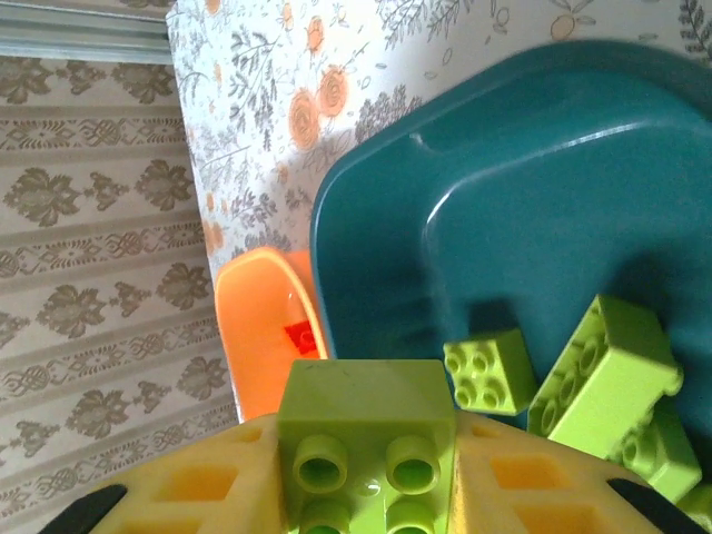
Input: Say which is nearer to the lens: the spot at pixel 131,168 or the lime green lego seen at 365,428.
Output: the lime green lego seen at 365,428
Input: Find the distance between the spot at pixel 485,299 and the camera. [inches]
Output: approximately 8.0 in
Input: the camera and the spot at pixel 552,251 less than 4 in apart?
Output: no
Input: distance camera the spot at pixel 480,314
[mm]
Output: approximately 207 mm
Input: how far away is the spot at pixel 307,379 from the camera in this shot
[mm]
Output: approximately 86 mm
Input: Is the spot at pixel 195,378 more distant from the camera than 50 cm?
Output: yes
